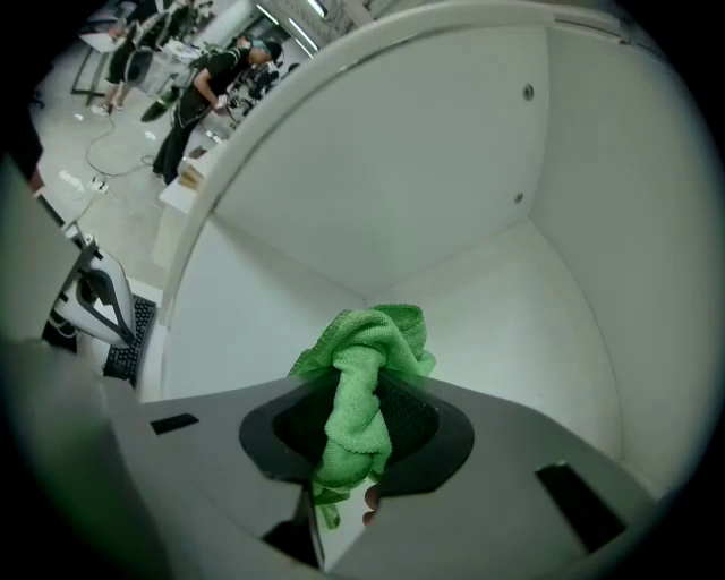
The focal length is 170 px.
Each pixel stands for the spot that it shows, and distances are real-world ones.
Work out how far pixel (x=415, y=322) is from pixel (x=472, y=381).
about 146 mm
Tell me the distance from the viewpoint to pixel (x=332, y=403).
about 85 mm
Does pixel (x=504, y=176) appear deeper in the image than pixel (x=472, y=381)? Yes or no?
no
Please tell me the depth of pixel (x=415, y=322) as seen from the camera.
about 110 mm
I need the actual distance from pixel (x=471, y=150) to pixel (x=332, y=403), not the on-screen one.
about 224 mm
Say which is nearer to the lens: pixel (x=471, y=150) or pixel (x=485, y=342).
pixel (x=471, y=150)
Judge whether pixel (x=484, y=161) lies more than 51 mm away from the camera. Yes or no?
yes
